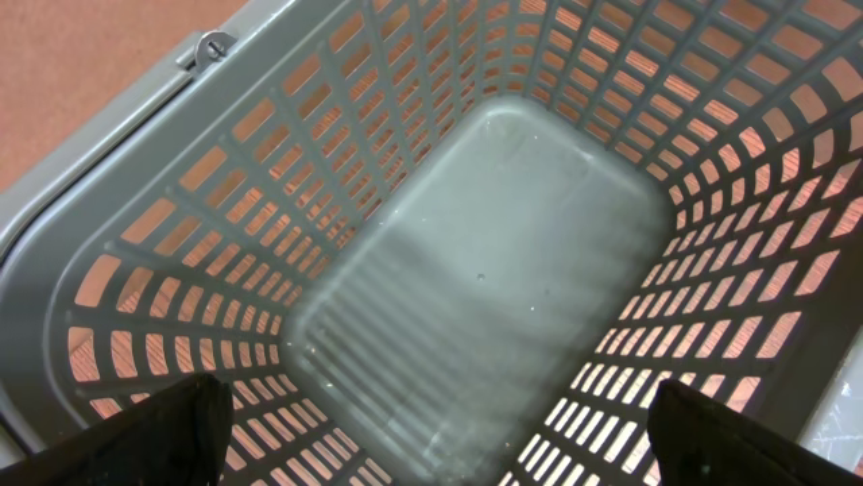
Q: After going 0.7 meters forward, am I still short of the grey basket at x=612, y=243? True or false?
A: false
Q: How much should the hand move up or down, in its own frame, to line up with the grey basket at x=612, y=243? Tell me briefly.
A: Shift 0.09 meters down.
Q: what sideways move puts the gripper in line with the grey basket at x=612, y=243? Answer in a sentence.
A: The lateral shift required before the jaws line up with the grey basket at x=612, y=243 is 0.16 meters right.
